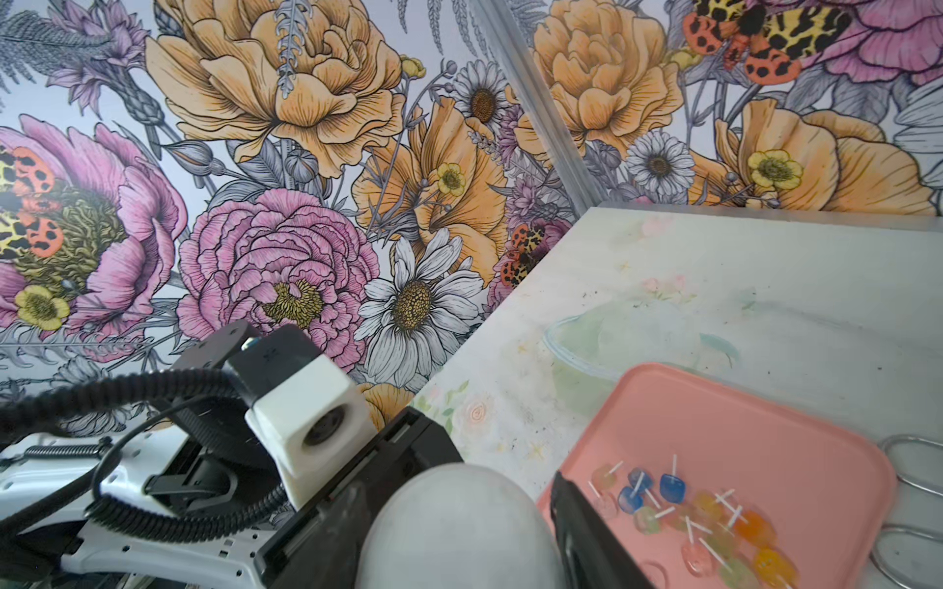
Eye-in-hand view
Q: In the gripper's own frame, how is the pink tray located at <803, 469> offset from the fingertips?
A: right: 11.3 inches, down: 5.9 inches and forward: 5.2 inches
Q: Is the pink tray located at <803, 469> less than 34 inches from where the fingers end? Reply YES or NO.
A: YES
